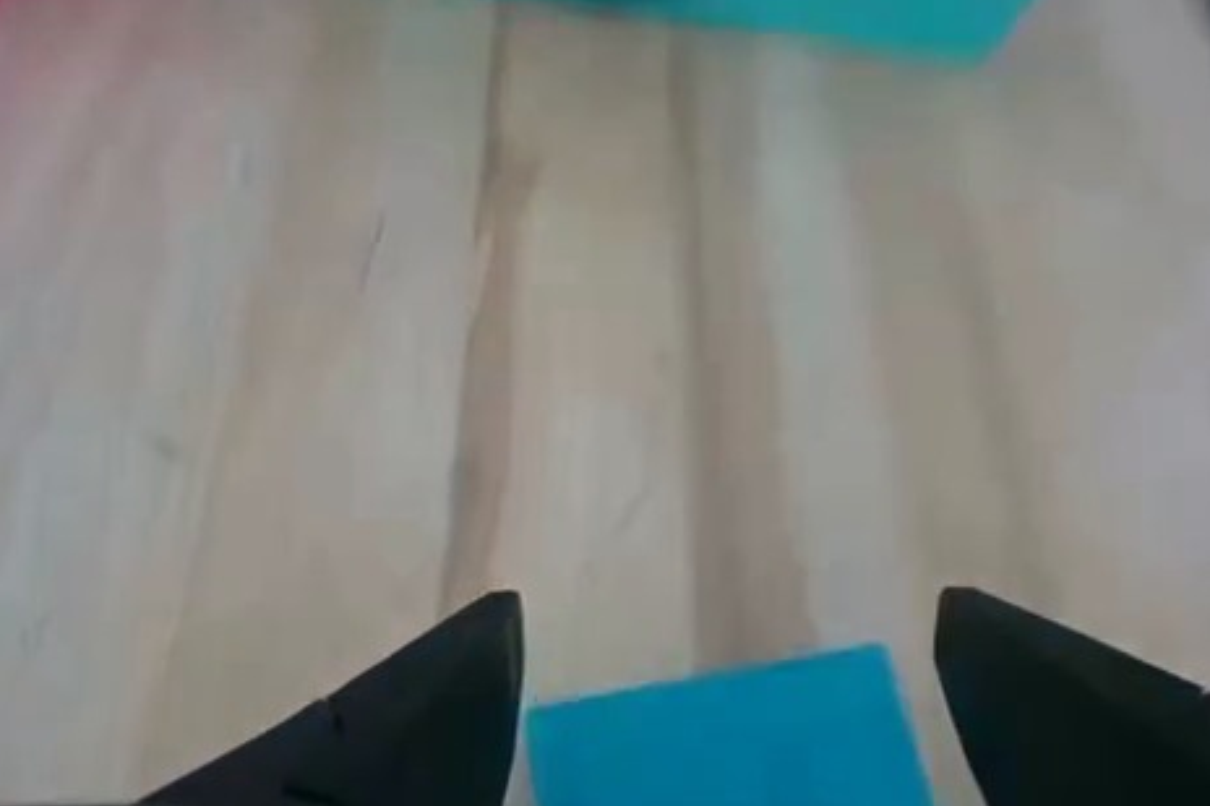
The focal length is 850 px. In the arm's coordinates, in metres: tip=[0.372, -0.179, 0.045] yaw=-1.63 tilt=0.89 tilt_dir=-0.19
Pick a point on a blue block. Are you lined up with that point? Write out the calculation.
Blue block: at (731, 783)
Spot straight below the gripper: (672, 696)
Offset right in the picture ~ 0.009 m
Offset up in the picture ~ -0.014 m
Picture right, in the arm's axes = (cos(yaw), sin(yaw)) = (cos(-1.63), sin(-1.63)) = (-0.059, -0.998)
Picture up, in the arm's axes = (-sin(yaw), cos(yaw)) = (0.998, -0.059)
Move = offset right * picture right + offset up * picture up = 0.009 * (-0.059, -0.998) + (-0.014) * (0.998, -0.059) = (-0.015, -0.008) m
New position = tip + move = (0.372, -0.179) + (-0.015, -0.008) = (0.357, -0.187) m
Length of the move = sqrt((-0.015)**2 + (-0.008)**2) = 0.017 m
Lined up (within 0.02 m)? 0.017 < 0.02, so yes
